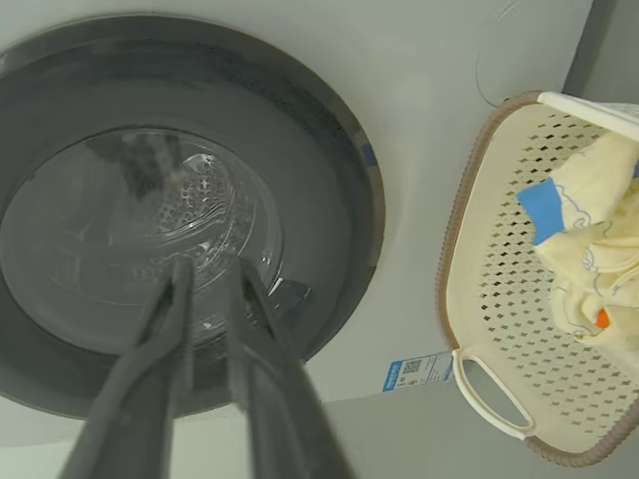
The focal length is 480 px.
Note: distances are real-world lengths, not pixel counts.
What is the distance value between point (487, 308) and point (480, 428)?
29.0 centimetres

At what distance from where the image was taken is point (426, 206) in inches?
22.42

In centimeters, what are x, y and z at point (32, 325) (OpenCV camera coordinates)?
(-31.6, 9.9, 48.5)

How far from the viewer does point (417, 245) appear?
0.600 metres

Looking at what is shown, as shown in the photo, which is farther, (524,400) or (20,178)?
(524,400)

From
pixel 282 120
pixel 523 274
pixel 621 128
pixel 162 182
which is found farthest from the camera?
pixel 523 274

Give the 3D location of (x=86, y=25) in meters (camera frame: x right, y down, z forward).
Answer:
(-0.164, -0.154, 0.308)

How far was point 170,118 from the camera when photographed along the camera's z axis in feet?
1.279

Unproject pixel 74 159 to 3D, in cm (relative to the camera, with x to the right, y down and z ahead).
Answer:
(-23.2, -7.6, 41.9)

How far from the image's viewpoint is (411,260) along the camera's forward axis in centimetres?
61.1

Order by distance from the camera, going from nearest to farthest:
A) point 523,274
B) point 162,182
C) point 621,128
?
1. point 621,128
2. point 162,182
3. point 523,274

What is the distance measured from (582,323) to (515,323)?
0.106 meters

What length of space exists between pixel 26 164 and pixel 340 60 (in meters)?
0.297

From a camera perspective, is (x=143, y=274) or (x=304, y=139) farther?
(x=143, y=274)

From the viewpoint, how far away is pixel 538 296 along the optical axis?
0.597 metres

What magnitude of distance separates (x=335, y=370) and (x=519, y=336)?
9.22 inches

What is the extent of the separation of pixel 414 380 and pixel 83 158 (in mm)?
570

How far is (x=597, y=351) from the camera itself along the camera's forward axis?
56.7 centimetres

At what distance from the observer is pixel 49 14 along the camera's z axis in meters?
0.324

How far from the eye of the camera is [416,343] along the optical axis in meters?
0.713

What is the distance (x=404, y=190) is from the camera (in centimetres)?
54.5

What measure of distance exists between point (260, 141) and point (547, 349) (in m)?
0.377
